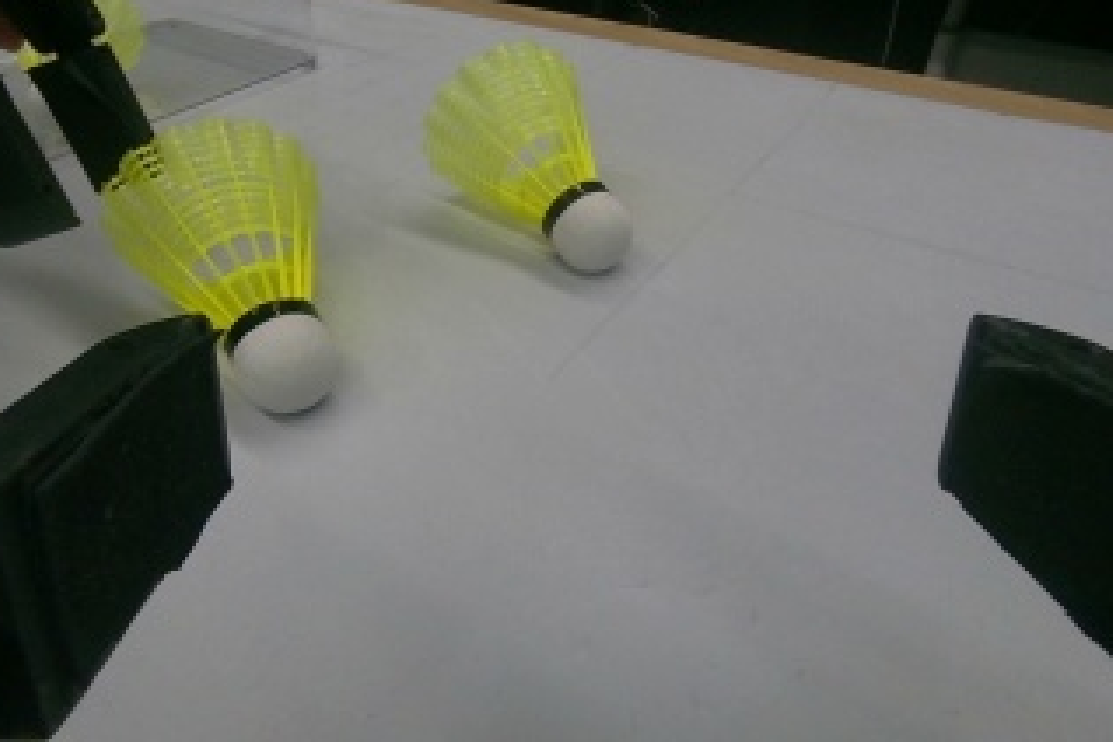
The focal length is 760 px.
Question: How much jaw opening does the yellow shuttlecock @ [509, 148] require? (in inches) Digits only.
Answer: 1.8

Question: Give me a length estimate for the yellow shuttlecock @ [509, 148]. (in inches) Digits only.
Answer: 2.7

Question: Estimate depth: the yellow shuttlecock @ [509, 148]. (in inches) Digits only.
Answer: 10.1

